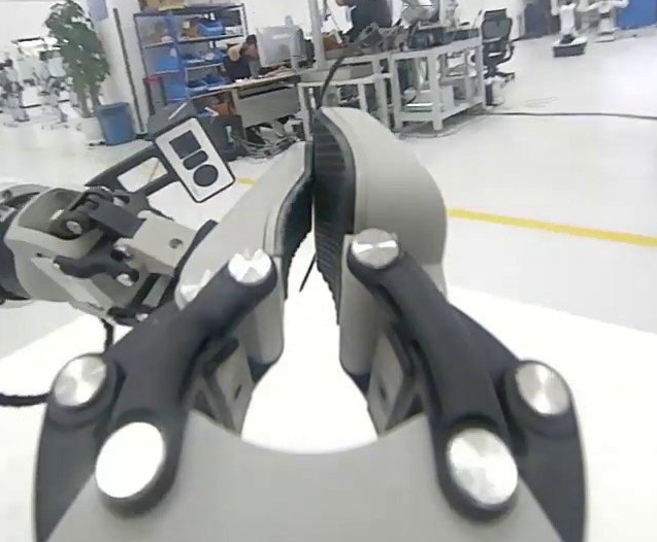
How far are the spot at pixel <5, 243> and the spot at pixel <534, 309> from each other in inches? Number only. 24.1
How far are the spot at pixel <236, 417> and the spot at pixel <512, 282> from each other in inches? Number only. 80.4
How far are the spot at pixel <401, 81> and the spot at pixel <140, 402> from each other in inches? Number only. 183.5
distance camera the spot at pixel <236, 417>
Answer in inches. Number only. 3.7
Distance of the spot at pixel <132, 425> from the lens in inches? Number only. 2.7
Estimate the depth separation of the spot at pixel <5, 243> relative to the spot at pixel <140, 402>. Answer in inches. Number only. 6.7
